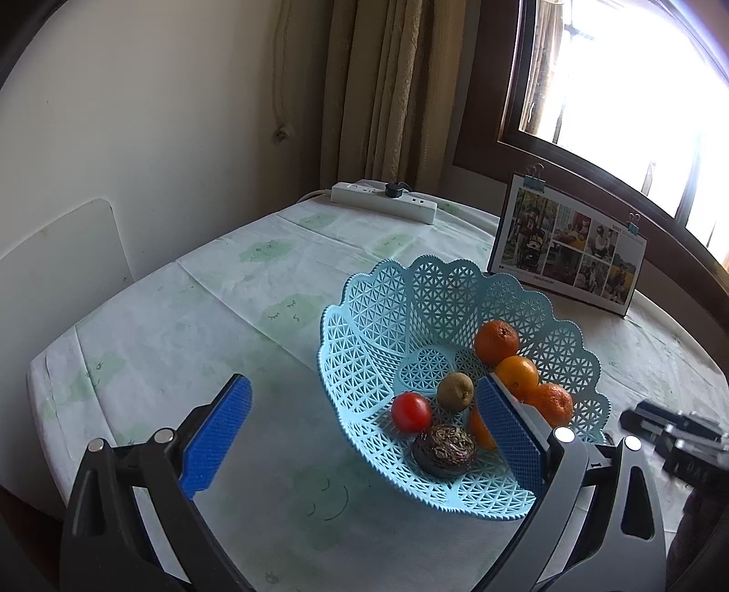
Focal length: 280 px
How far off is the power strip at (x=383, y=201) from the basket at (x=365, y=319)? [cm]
30.4
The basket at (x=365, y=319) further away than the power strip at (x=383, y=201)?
No
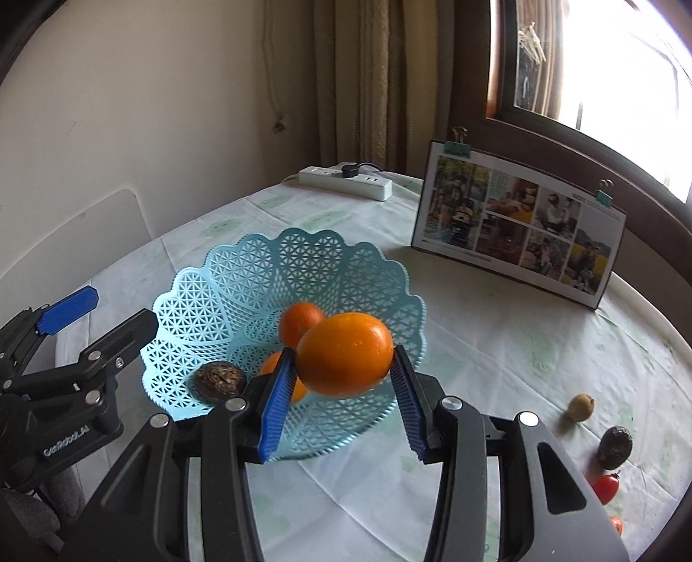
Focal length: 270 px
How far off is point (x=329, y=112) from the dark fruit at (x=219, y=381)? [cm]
80.4
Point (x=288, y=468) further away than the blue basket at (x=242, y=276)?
No
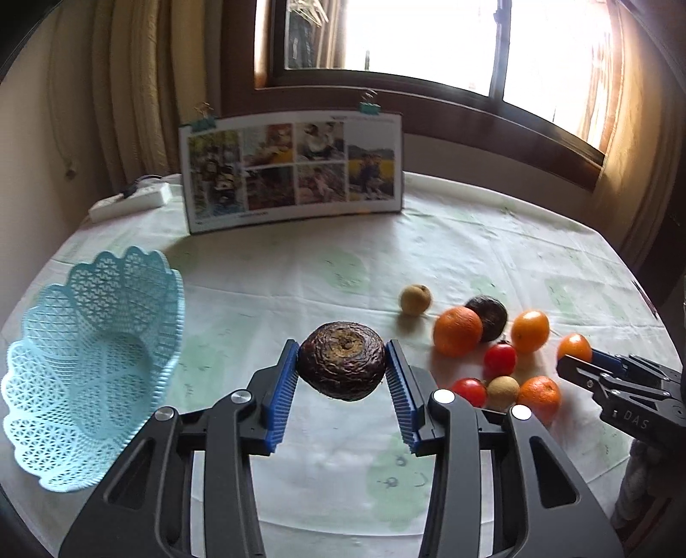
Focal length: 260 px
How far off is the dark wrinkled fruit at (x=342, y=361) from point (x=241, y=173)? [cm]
27.1
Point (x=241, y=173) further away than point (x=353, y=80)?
No
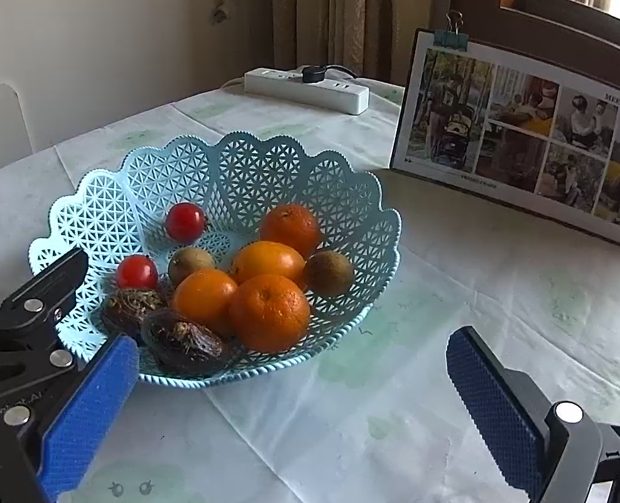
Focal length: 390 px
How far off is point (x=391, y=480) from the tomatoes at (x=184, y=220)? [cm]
20.6
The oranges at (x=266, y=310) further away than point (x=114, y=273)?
No
